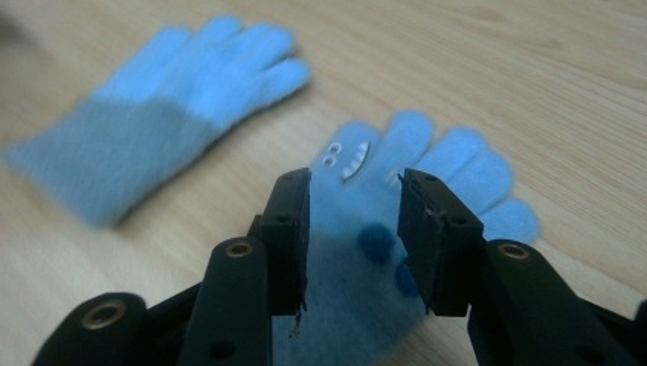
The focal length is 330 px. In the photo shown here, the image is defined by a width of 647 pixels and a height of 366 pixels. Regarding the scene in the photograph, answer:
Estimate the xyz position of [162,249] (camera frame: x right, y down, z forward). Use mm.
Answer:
(-65, 27, 134)

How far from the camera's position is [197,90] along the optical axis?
0.151 metres

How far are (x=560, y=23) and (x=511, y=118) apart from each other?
0.082 metres

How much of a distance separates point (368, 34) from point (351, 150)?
8.3 centimetres

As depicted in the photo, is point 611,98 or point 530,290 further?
point 611,98

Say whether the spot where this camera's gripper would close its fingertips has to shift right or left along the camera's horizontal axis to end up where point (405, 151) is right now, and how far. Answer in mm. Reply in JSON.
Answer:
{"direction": "right", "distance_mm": 27}

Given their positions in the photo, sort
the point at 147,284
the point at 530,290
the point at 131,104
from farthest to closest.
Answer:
1. the point at 131,104
2. the point at 147,284
3. the point at 530,290

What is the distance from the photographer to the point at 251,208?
0.141m

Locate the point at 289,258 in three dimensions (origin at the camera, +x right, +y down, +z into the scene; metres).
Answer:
(-0.007, 0.017, 0.074)

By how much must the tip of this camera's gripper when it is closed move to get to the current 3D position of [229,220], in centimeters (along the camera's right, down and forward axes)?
(-4.8, 0.9, 2.7)

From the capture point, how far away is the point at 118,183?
129 millimetres

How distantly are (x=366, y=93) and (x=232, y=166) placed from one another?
7.6 centimetres

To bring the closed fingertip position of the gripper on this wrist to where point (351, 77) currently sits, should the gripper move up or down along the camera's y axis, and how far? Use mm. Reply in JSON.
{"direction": "up", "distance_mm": 62}

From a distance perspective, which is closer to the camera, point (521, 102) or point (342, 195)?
point (342, 195)

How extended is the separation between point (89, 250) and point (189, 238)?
40mm

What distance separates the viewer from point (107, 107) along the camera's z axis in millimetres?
149

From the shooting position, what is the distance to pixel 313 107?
0.165 meters

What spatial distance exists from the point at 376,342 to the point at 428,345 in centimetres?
2.5

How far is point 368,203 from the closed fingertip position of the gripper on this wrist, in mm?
19

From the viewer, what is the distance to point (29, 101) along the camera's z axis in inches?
6.52

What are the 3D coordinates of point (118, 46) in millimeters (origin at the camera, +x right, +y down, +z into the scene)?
(-113, -76, 183)

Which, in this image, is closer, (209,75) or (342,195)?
(342,195)

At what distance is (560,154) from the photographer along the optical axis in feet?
0.503

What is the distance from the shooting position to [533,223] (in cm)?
13.6

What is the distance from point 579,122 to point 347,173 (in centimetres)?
12.1

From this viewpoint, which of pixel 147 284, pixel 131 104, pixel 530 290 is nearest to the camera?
pixel 530 290

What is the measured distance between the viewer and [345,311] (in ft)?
0.329
